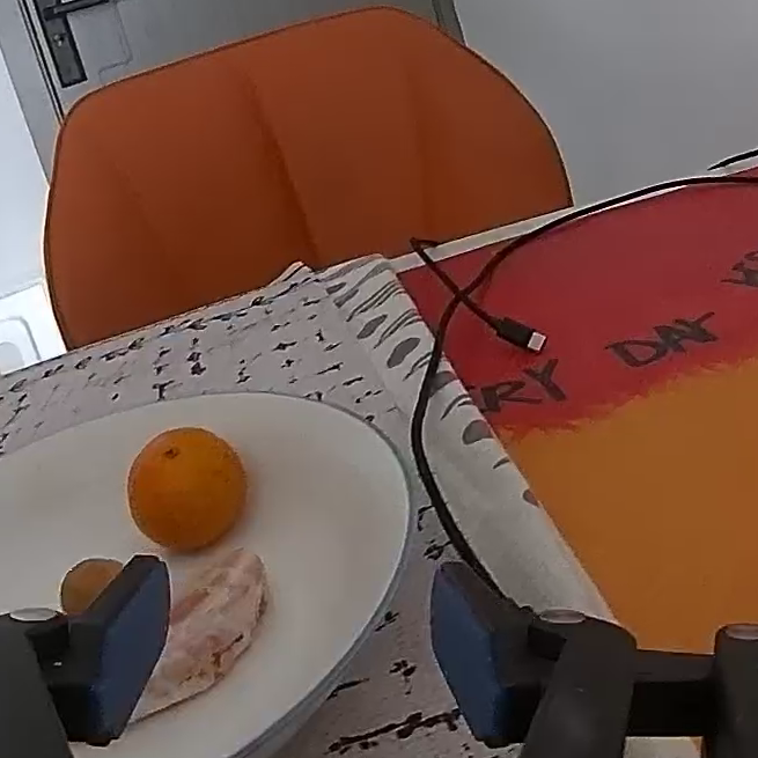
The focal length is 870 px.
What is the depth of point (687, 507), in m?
0.252
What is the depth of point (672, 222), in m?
0.473
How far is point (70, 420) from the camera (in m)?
0.432
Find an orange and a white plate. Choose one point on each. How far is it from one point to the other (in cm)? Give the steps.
Orange: at (190, 476), depth ≈ 28.1 cm
White plate: at (325, 523), depth ≈ 26.1 cm
Difference in the image plane ≈ 4.5 cm
Depth difference = 28.1 − 26.1 = 2.0 cm
Distance = √(difference in the image plane² + depth difference²) = √(4.5² + 2.0²) = 4.9 cm
